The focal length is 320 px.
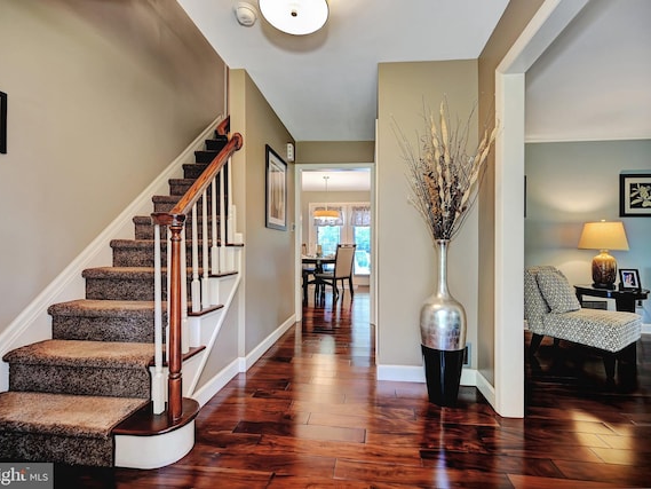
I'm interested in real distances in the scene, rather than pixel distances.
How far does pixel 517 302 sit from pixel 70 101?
3.00 metres

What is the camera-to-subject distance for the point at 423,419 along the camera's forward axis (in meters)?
1.77

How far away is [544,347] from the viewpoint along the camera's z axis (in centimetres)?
305

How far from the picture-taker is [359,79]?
259 centimetres

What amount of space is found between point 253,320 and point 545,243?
3.54 metres

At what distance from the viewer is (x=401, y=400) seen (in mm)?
2010

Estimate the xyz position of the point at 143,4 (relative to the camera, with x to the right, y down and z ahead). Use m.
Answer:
(-1.57, -2.08, 2.83)

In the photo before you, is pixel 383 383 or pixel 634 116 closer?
pixel 383 383

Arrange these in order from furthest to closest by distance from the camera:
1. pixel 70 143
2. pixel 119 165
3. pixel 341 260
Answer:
pixel 341 260
pixel 119 165
pixel 70 143

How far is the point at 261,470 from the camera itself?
1387 millimetres

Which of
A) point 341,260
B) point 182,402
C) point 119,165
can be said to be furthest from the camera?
point 341,260

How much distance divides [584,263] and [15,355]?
201 inches

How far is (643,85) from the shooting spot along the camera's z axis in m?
2.58

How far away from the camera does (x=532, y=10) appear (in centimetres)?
147

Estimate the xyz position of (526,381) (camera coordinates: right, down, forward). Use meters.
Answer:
(1.48, 1.01, 2.26)

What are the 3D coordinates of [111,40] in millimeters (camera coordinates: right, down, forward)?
(-1588, -1517, 2441)

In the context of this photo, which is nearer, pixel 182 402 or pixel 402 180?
pixel 182 402

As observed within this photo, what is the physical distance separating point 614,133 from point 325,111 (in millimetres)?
3445

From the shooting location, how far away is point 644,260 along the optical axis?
3605 millimetres

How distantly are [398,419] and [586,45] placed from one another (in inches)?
107

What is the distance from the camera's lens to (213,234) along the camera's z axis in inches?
84.0

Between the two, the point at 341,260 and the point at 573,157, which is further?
the point at 341,260

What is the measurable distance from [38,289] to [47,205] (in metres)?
0.48
